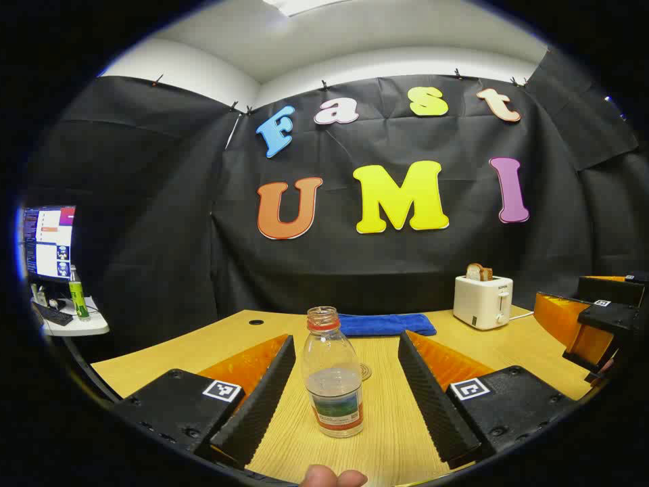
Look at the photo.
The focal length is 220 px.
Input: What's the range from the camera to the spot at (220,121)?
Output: approx. 97.2 centimetres
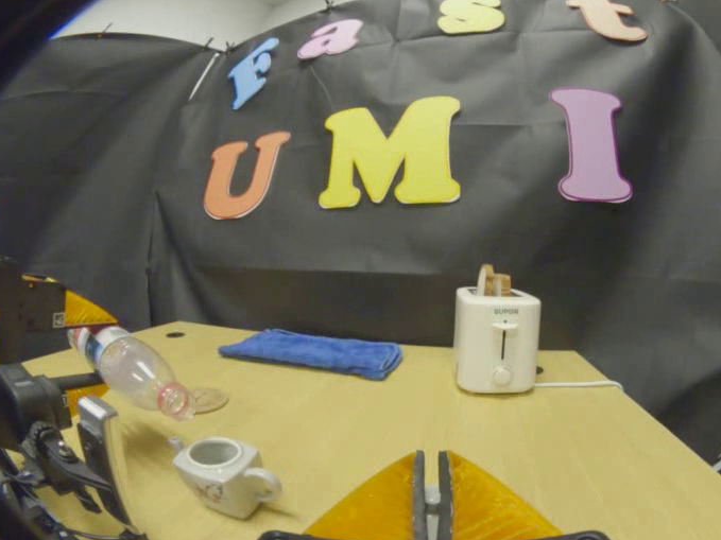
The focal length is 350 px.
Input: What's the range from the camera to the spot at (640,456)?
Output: approx. 20.5 centimetres
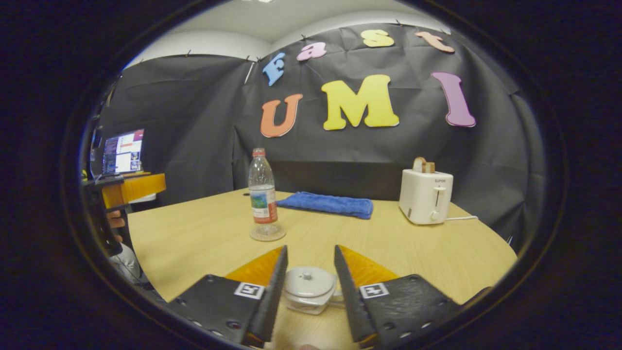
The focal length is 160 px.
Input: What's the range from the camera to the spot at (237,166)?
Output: approx. 107.2 centimetres
